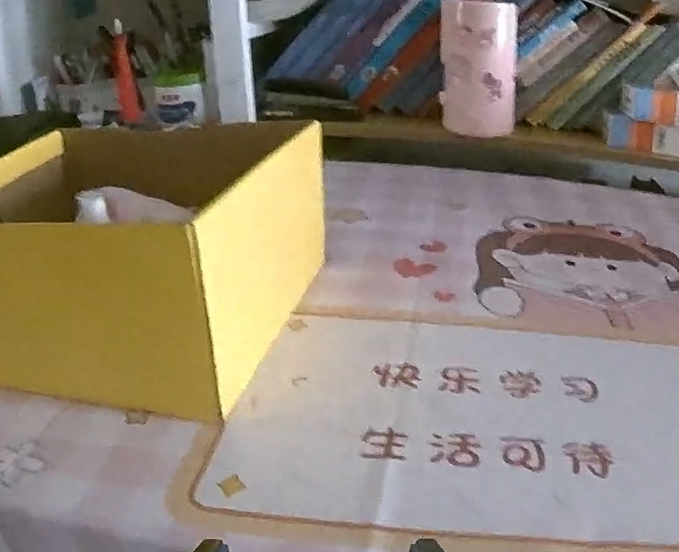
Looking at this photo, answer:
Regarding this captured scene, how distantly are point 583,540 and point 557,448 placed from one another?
0.066 meters

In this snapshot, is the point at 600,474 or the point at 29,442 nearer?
the point at 600,474

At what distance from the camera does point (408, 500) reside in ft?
0.990

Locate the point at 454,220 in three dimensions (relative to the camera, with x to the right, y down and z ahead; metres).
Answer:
(0.109, -0.054, 0.622)

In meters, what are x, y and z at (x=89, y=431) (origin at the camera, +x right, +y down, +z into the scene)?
(-0.143, 0.085, 0.350)

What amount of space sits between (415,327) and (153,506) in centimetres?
21.9

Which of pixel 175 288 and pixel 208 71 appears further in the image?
pixel 208 71

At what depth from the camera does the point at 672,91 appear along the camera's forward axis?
2.380 ft

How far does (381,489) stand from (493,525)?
0.058 m

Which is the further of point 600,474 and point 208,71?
point 208,71

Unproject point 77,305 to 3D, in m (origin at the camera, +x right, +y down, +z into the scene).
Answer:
(-0.142, 0.013, 0.339)

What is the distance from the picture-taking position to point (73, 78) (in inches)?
39.13

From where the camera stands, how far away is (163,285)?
319 mm

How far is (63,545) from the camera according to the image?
294 millimetres

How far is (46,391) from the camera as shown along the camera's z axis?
37.8 cm

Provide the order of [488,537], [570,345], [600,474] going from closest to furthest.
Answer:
[488,537] < [600,474] < [570,345]

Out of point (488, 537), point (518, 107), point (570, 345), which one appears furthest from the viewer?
point (518, 107)

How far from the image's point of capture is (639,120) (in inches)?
28.97

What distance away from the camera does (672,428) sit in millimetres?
345

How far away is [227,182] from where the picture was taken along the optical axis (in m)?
0.518

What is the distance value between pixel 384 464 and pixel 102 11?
1045mm

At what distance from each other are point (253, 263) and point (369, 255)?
18.7cm

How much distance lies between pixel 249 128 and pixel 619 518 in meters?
0.372
